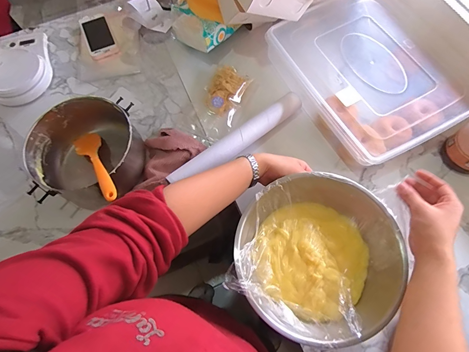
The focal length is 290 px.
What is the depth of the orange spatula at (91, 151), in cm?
51.3
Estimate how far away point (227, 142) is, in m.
0.544
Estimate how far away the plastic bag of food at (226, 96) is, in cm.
62.5
